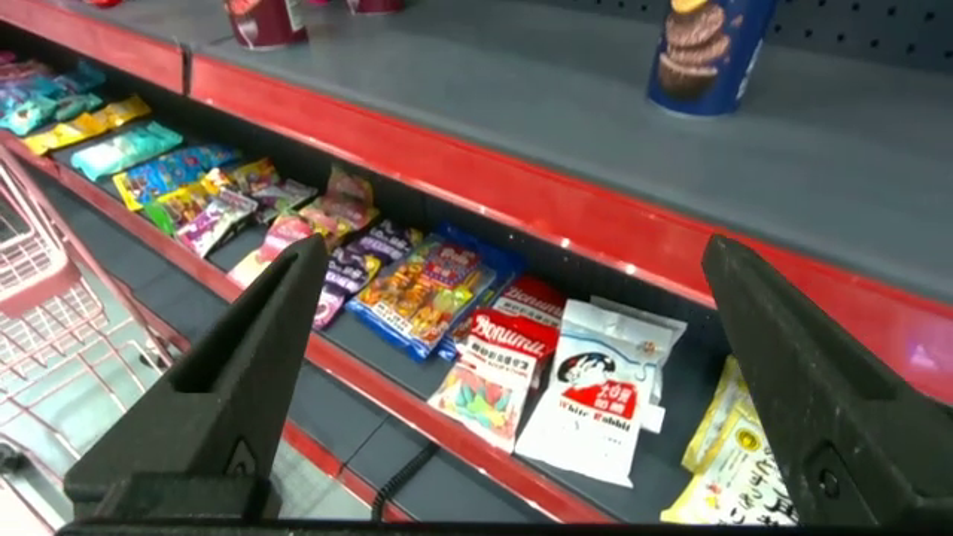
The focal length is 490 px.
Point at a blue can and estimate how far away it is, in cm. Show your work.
Location: (712, 32)
Endpoints: (659, 38), (754, 64)
Apparent size = sqrt((754 - 659)**2 + (64 - 38)**2) = 98 px
Real size ~ 6.3 cm
Distance = focal length * real size / apparent size = 490 * 6.3 / 98 = 31.5 cm
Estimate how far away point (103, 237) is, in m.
1.527
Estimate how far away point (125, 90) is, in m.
1.315
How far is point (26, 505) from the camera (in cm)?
106.0
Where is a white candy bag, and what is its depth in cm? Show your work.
Location: (581, 434)
Endpoints: (575, 471), (628, 318)
Apparent size = sqrt((628 - 575)**2 + (471 - 318)**2) = 162 px
Real size ~ 21.3 cm
Distance = focal length * real size / apparent size = 490 * 21.3 / 162 = 64.4 cm
